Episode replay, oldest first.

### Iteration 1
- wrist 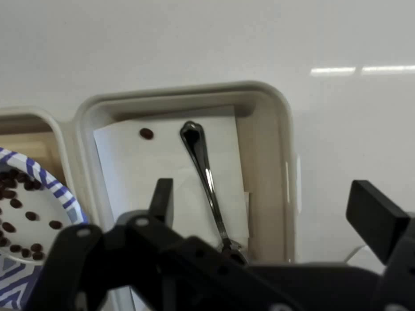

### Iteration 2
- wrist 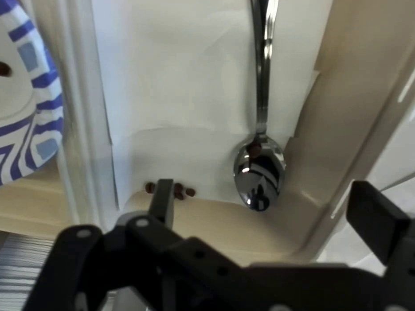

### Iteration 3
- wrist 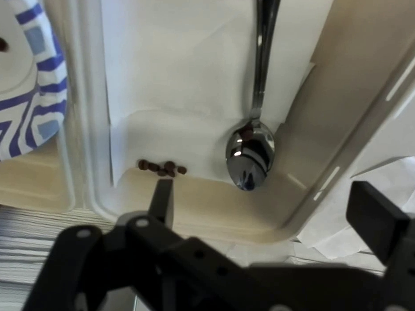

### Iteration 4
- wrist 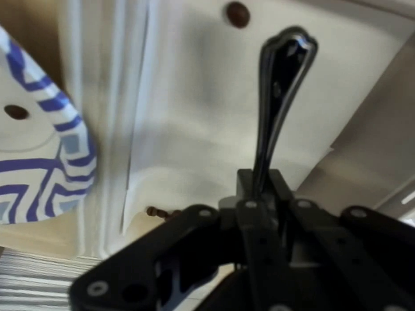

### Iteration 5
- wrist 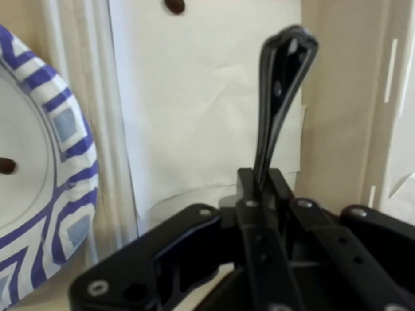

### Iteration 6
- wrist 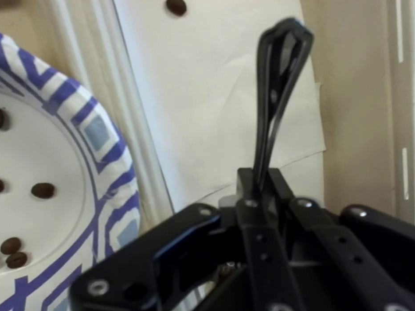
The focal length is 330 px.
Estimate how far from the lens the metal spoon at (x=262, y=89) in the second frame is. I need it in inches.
7.5 in.
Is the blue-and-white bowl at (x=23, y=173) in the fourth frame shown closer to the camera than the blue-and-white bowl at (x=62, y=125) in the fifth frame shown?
No.
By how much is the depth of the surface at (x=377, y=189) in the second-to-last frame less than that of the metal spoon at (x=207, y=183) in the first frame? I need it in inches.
3.3 in.
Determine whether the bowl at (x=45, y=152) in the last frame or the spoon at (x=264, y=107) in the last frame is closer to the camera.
The spoon.
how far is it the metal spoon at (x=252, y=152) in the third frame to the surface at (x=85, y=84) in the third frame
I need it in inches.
4.6 in.
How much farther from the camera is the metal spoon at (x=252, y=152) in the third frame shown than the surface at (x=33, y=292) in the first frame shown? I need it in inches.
5.8 in.
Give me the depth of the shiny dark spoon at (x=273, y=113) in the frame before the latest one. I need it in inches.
5.6 in.
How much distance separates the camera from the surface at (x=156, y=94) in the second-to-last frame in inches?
7.3 in.
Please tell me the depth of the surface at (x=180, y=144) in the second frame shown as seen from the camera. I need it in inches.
8.8 in.
